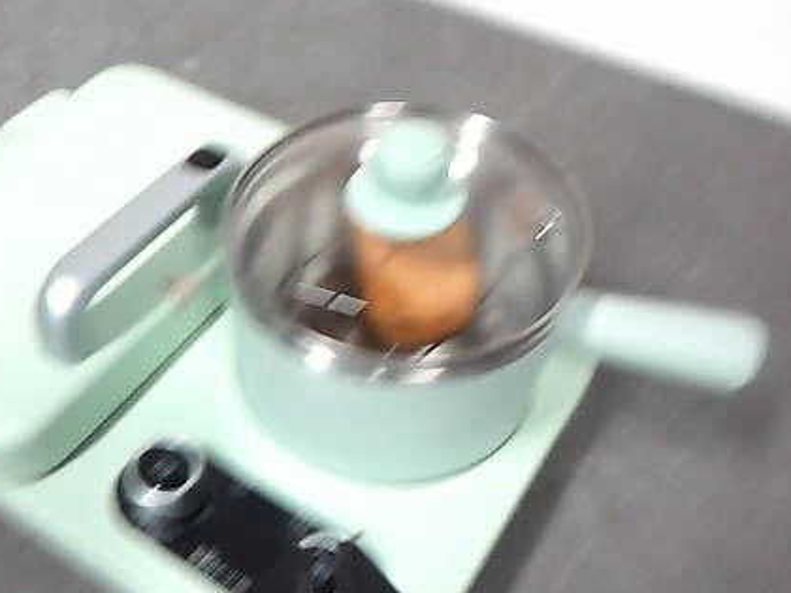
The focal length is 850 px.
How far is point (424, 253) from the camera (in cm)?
36.3
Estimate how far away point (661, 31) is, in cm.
68.0
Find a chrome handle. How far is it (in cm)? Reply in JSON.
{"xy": [102, 255], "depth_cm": 38.2}
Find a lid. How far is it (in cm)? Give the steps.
Pixel: (400, 174)
Edge pixels: (229, 218), (585, 268)
Size in the image = sqrt((585 - 229)**2 + (268 - 218)**2) = 359 px
Actual size ~ 15.3 cm
Distance = focal length * actual size / size in the image = 850 * 15.3 / 359 = 36.2 cm
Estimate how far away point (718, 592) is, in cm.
42.2
